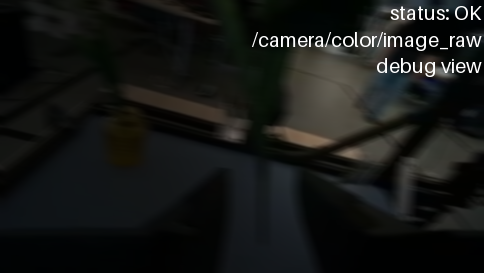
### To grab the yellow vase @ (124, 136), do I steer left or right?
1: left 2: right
1

